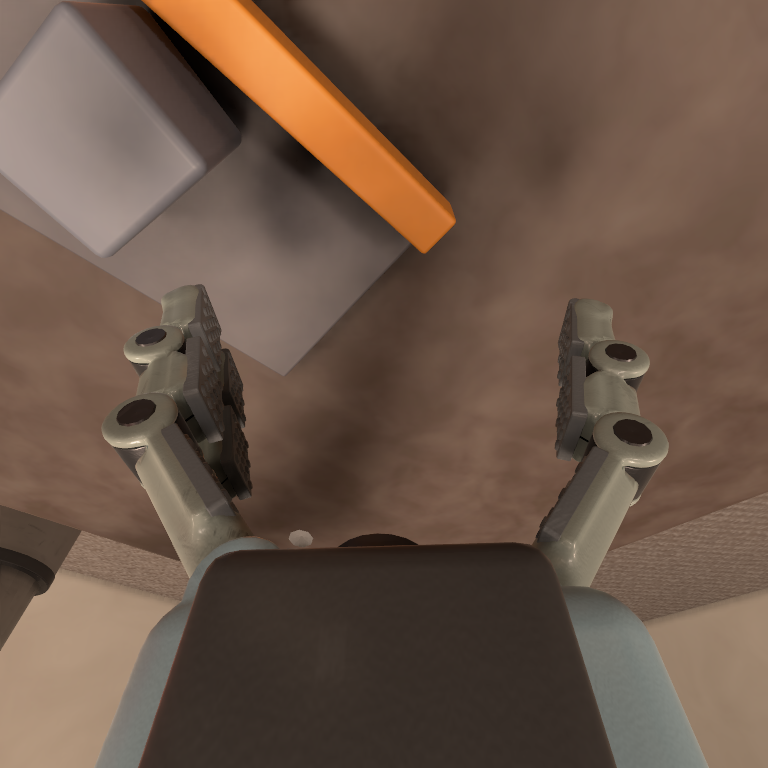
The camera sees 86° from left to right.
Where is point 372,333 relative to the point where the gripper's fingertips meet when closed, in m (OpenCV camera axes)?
(-0.010, -0.012, 0.104)

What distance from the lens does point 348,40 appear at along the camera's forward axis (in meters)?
0.158

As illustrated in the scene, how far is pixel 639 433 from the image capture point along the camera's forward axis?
0.090 m

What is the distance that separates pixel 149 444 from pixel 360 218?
146mm

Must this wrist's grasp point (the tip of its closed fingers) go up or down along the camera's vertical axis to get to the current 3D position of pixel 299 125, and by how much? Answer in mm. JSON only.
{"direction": "up", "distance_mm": 74}

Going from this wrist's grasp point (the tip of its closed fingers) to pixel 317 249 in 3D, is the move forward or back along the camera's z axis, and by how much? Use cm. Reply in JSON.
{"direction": "forward", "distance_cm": 5.7}

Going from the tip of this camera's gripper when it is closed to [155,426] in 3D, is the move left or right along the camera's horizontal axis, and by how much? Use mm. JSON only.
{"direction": "left", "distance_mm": 50}

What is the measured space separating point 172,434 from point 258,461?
0.263m

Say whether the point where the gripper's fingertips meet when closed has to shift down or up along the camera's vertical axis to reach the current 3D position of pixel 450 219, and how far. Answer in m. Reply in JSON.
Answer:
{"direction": "up", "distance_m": 0.049}

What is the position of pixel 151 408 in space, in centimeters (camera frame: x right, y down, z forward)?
(-5.0, 0.5, 8.7)

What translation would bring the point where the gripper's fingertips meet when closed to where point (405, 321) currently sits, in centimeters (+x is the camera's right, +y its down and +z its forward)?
(1.0, -1.8, 9.9)

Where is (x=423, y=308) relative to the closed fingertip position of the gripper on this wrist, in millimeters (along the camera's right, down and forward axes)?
(20, -25, 93)

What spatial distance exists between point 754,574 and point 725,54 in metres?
2.930

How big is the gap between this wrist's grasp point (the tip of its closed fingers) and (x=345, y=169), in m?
0.067

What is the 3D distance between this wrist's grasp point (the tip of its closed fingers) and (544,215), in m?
0.115

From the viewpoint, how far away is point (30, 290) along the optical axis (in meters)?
0.230

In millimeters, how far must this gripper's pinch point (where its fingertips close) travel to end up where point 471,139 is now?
102

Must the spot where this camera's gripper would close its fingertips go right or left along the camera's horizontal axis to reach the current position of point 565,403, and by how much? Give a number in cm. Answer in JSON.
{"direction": "right", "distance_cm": 4.4}

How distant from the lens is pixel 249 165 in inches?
6.94

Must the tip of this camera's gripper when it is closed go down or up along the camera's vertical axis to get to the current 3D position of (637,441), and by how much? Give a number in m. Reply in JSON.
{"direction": "down", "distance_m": 0.031}
